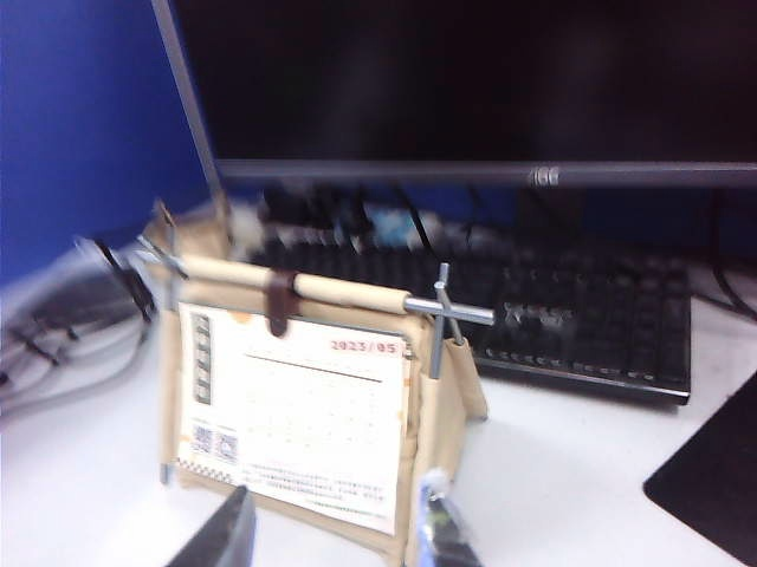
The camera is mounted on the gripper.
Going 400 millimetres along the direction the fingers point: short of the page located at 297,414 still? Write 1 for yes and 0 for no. 0
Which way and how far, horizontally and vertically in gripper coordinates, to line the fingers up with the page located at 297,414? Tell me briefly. Move 47 millimetres left and 152 millimetres down.
